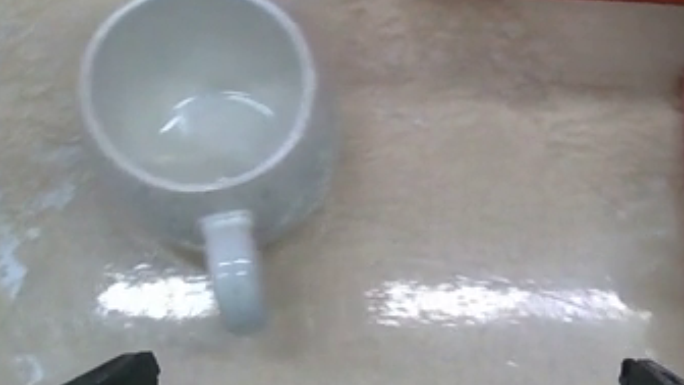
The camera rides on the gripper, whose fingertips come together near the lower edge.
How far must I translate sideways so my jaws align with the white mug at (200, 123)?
9.2 cm left

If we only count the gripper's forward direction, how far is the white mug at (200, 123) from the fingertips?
about 19.1 cm

